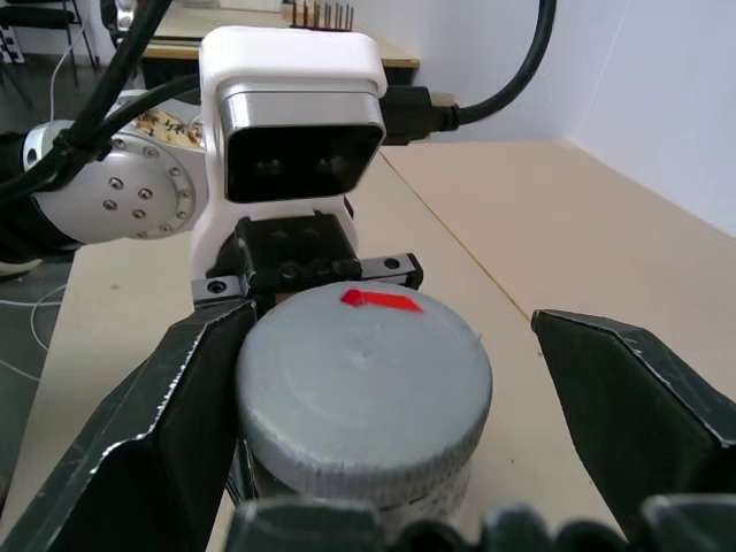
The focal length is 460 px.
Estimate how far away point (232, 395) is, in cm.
7.8
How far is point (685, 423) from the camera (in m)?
0.059
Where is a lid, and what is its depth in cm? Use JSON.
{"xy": [362, 375], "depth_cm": 8.2}
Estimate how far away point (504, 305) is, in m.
0.426
